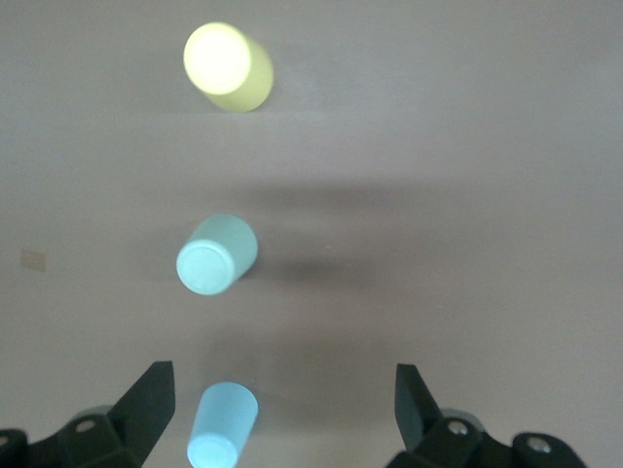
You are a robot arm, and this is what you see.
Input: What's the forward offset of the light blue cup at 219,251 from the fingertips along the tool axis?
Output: 194 mm
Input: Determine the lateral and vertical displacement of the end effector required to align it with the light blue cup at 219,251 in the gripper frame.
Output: left: 76 mm, up: 23 mm
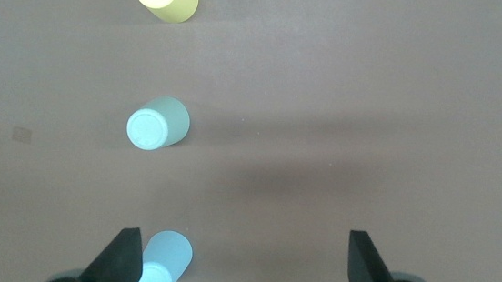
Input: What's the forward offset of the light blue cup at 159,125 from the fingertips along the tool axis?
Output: 305 mm
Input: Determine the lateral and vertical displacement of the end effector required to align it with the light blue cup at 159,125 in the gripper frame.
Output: left: 135 mm, up: 5 mm
